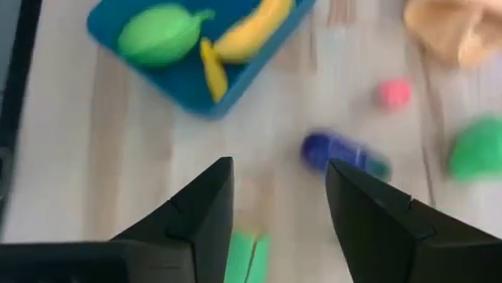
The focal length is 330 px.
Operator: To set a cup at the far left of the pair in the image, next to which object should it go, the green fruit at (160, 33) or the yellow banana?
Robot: the green fruit
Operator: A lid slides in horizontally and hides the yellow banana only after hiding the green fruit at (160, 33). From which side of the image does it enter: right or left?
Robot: left
